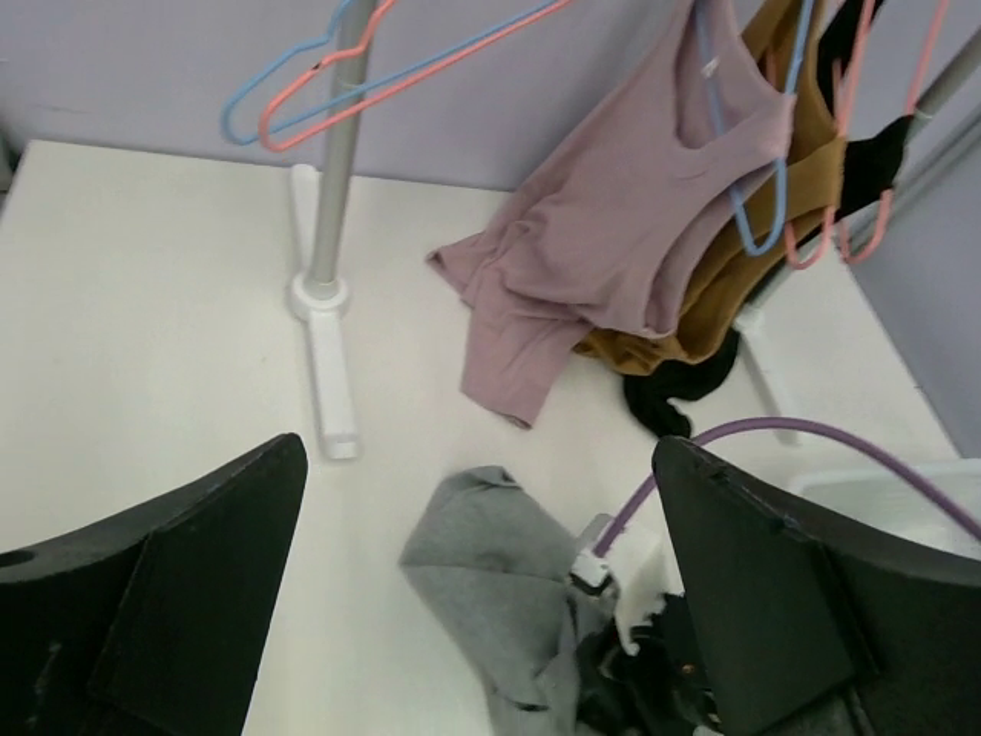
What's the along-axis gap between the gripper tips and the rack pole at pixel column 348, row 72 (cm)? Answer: 34.1
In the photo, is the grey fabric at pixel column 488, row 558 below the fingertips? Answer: yes
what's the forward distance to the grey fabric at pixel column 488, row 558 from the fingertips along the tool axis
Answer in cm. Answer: 12.9
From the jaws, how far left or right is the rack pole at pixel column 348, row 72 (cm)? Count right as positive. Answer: -10.0
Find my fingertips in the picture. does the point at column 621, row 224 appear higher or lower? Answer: higher
